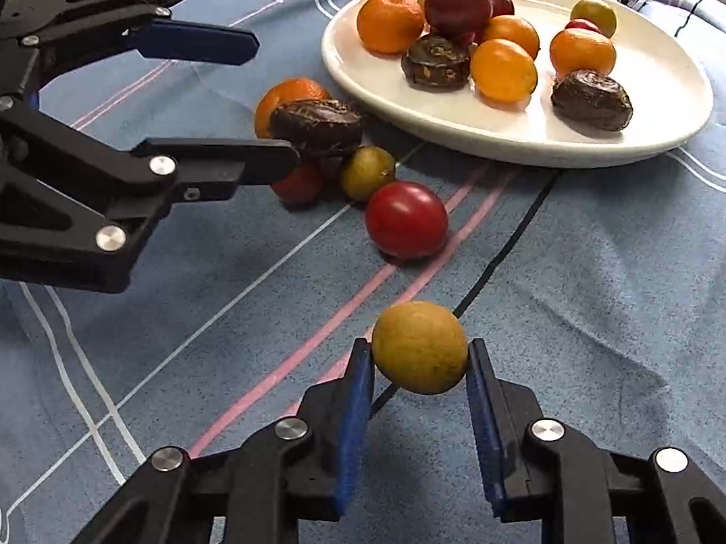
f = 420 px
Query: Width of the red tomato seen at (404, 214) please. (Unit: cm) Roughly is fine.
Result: I'd estimate 3 centimeters.
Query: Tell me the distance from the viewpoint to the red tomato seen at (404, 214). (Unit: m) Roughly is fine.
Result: It's roughly 0.16 meters from the lens.
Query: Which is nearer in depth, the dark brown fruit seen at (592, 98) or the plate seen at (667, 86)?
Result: The dark brown fruit, by the look of it.
